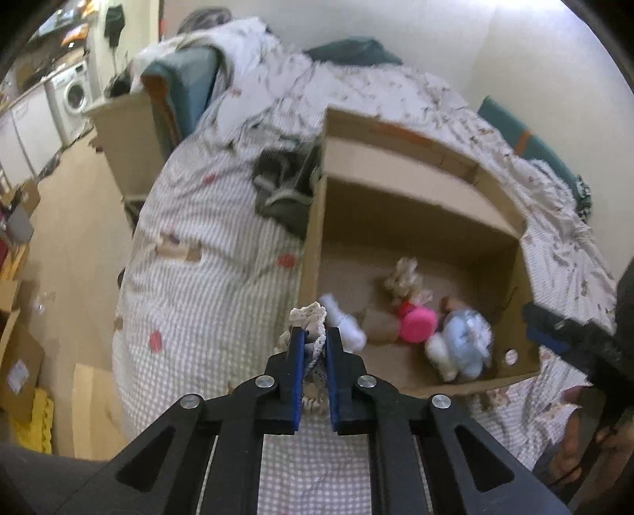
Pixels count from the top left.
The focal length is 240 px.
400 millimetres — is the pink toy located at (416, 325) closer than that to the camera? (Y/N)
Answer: Y
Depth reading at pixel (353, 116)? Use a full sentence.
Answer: The camera sees pixel (353, 116) at a depth of 318 millimetres.
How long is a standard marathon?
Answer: About 42.2 kilometres
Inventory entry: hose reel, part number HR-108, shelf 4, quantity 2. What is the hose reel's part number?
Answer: The hose reel's part number is HR-108.
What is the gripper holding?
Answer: It is holding a pale, knotted rope-like item.
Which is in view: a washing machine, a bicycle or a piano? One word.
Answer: Washer
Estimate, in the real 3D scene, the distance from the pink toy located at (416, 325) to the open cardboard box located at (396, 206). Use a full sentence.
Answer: The segment joining the pink toy located at (416, 325) and the open cardboard box located at (396, 206) has a length of 129 millimetres.
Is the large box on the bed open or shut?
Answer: The large box on the bed is open.
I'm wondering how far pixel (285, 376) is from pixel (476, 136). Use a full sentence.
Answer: A straight line from pixel (476, 136) to pixel (285, 376) would be 1189 millimetres long.
